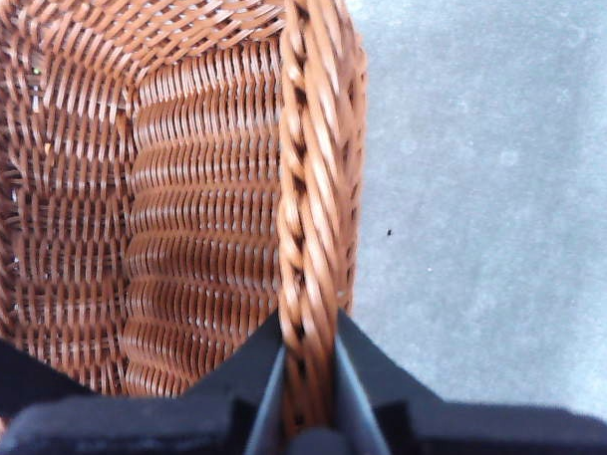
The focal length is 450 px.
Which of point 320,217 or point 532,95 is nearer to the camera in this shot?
point 320,217

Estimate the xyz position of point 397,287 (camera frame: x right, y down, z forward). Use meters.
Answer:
(0.059, 0.038, 0.282)

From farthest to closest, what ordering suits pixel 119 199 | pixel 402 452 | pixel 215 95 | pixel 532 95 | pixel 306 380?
pixel 532 95, pixel 119 199, pixel 215 95, pixel 306 380, pixel 402 452

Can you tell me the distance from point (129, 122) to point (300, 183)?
17.4cm

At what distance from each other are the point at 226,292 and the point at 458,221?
0.512 feet

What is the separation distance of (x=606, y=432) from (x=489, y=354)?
0.713 ft

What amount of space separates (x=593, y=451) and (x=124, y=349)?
218 mm

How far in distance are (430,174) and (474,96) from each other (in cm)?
5.7

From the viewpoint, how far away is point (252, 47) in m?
0.199

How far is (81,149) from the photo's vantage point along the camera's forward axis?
0.226m

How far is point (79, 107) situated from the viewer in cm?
22.4

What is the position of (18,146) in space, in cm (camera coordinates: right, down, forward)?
(-12.8, -3.6, 20.6)

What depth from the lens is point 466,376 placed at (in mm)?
257

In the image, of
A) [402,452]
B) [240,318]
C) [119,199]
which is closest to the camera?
[402,452]

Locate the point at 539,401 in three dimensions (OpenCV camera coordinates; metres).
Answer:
(0.127, 0.094, 0.241)

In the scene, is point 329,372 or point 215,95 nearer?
point 329,372

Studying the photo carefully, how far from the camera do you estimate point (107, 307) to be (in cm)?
22.9

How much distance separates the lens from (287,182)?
10.0cm

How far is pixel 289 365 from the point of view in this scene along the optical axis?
0.310 ft

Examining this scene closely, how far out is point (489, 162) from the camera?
274 millimetres

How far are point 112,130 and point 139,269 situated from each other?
0.240ft

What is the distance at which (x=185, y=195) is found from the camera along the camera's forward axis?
0.214m

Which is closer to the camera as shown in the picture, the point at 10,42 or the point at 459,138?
the point at 10,42
